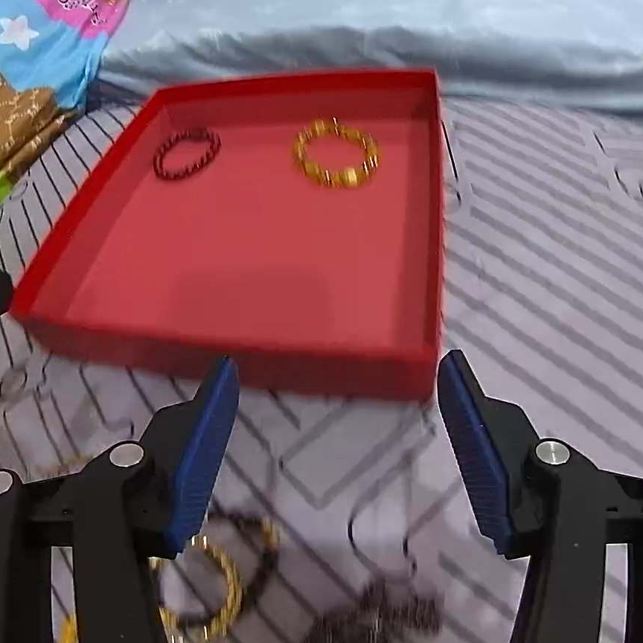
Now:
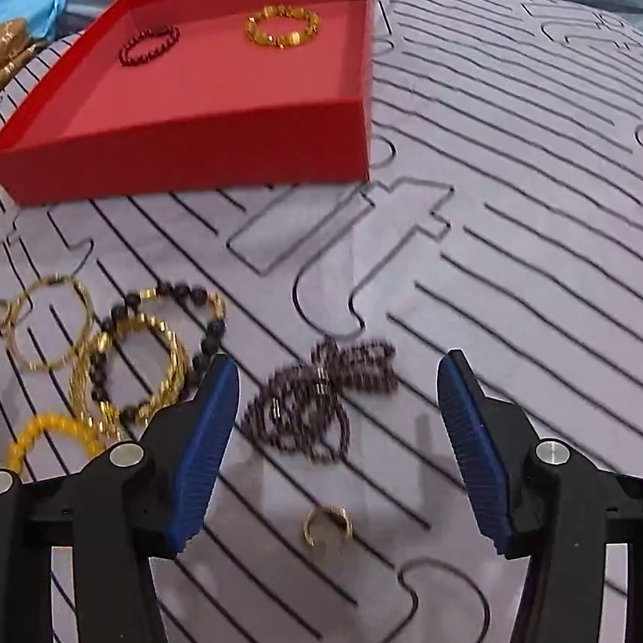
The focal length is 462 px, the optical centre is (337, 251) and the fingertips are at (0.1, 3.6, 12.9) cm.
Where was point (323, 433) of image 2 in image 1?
out of view
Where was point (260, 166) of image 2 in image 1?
[316, 371]
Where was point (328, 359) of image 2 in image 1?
[381, 601]
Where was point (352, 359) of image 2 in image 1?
[404, 604]
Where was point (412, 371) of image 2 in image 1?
[458, 610]
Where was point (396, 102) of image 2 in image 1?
[462, 286]
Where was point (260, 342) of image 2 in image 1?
[314, 575]
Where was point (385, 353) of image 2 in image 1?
[435, 601]
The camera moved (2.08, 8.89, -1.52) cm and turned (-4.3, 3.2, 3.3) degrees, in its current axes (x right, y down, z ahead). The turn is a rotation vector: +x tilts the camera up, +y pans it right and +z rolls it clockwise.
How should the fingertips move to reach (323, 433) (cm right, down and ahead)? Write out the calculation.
Same point in image 1: out of view, so can't triangulate
Depth ≈ 16.2 cm
Right of the camera ≈ -0.5 cm
Down from the camera ≈ 6.8 cm
From the fingertips = (right, down, depth) - fingertips = (-0.5, 6.8, 16.2) - (0.1, 3.6, 12.9) = (-0.6, 3.2, 3.3) cm
Would the fingertips close on that exact spot? no
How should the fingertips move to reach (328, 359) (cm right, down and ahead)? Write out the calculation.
Same point in image 1: (381, 601)
Lens distortion: too large to triangulate
Depth ≈ 17.9 cm
Right of the camera = (x - centre x) × depth / focal length = (328 - 337) × 17.9 / 462 = -0.3 cm
Down from the camera = (y - centre y) × depth / focal length = (359 - 251) × 17.9 / 462 = 4.2 cm
From the fingertips = (right, down, depth) - fingertips = (-0.3, 4.2, 17.9) - (0.1, 3.6, 12.9) = (-0.4, 0.6, 5.0) cm
Would the fingertips close on that exact spot? no
